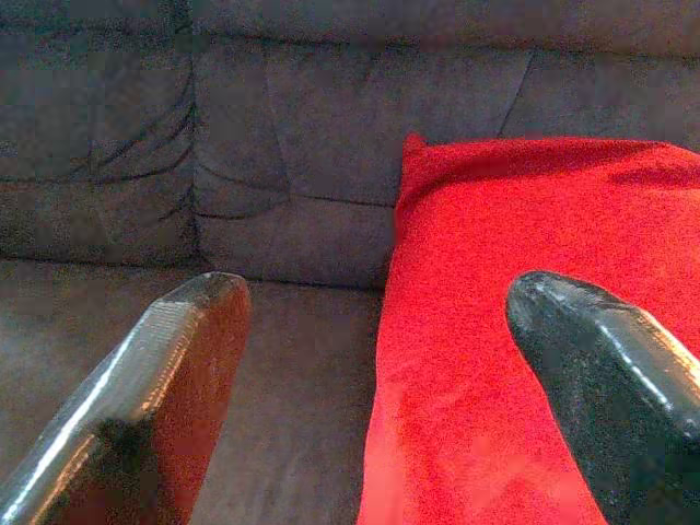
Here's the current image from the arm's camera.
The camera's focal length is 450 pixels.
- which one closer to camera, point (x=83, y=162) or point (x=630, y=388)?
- point (x=630, y=388)
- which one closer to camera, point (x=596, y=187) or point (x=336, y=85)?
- point (x=596, y=187)
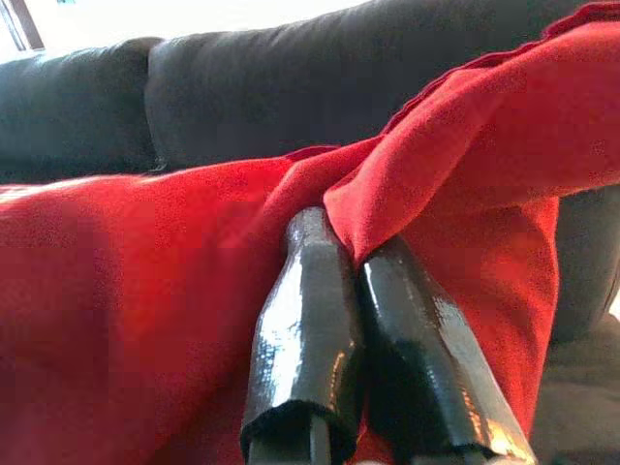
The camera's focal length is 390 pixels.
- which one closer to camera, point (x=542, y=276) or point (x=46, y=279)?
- point (x=46, y=279)
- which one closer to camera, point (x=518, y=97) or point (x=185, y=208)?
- point (x=518, y=97)
